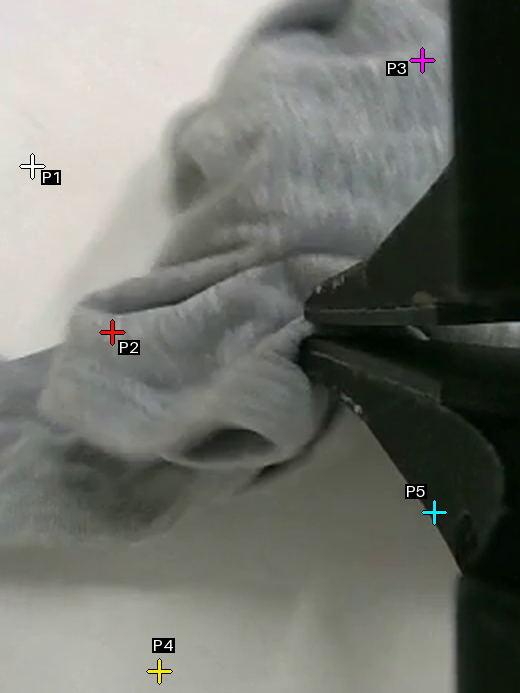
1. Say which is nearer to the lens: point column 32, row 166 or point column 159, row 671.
Point column 159, row 671 is closest.
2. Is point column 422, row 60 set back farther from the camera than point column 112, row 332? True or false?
True
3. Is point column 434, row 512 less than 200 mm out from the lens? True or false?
True
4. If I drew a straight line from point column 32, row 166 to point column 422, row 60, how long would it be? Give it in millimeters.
Estimated: 125 mm.
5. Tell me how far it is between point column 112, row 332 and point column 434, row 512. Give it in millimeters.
That's roughly 100 mm.
